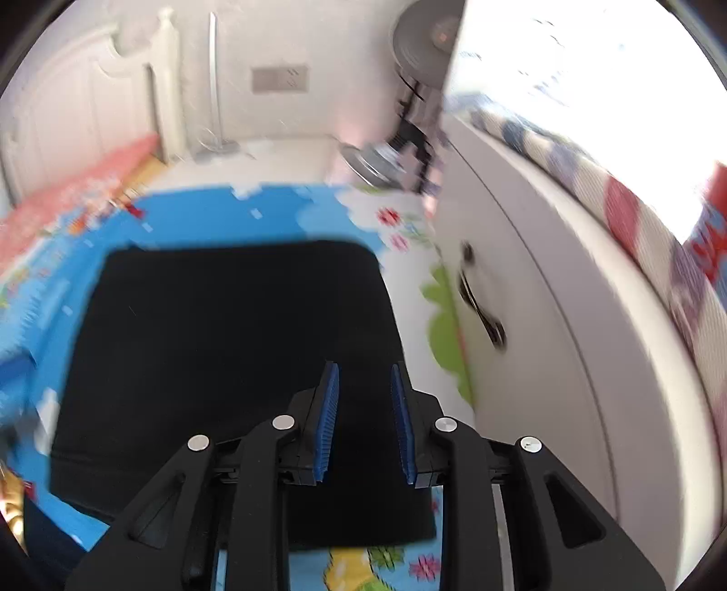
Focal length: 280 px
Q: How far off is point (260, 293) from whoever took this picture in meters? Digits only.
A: 0.178
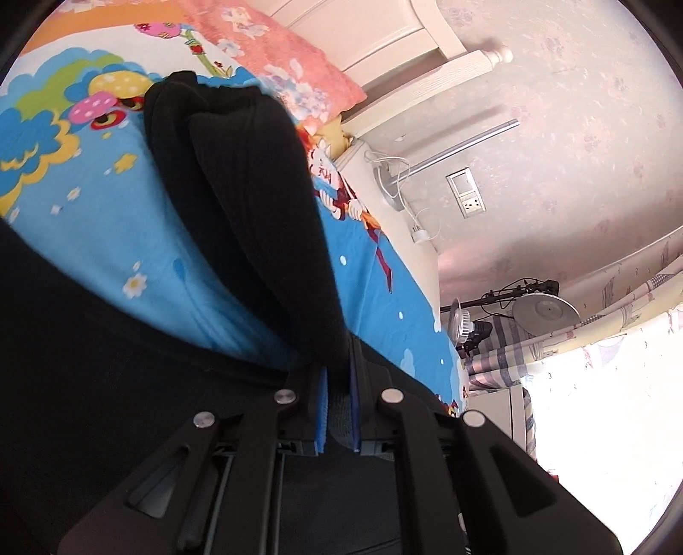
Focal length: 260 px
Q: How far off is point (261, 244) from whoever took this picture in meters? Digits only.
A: 0.106
